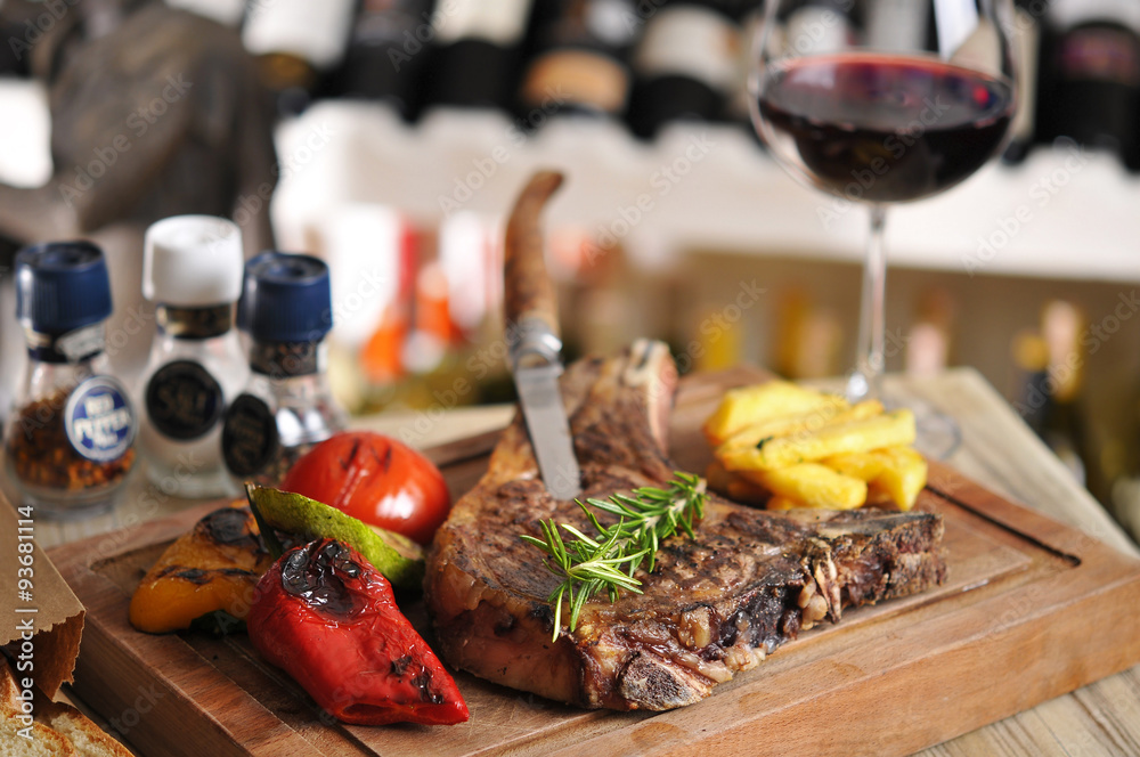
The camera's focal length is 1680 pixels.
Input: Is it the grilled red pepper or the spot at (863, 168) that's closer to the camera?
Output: the grilled red pepper
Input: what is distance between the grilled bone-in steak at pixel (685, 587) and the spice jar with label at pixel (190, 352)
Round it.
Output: 32 centimetres
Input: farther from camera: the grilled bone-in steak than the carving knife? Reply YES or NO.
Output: NO
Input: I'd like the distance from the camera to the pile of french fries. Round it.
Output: 80 centimetres
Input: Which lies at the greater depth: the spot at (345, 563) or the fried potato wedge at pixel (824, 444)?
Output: the fried potato wedge at pixel (824, 444)
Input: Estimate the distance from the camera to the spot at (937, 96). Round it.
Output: 87 centimetres
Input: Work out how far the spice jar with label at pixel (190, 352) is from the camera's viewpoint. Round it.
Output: 88 centimetres
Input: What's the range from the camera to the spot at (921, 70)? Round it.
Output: 87 centimetres
